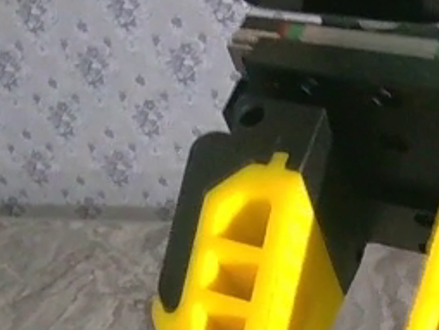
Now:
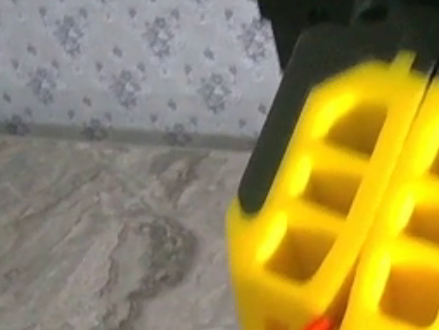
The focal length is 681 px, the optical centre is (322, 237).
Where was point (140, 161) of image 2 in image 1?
[134, 238]
